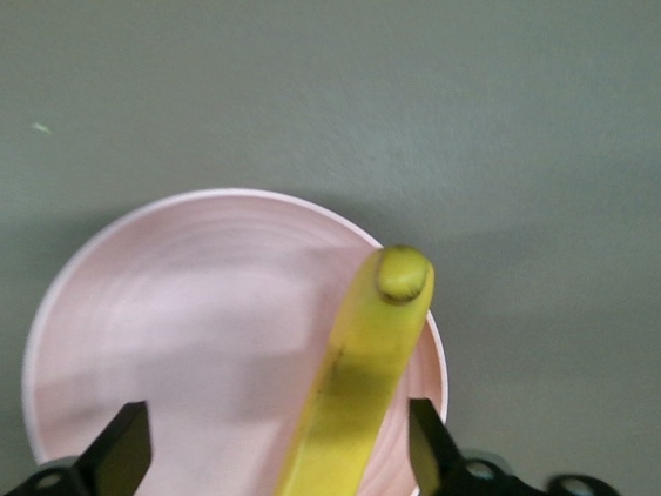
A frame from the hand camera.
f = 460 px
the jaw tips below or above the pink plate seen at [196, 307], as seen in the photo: Below.
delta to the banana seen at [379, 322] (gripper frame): Right 4 cm, then up 3 cm, then forward 1 cm.
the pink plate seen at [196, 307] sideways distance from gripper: Left 5 cm.
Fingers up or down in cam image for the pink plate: Up.
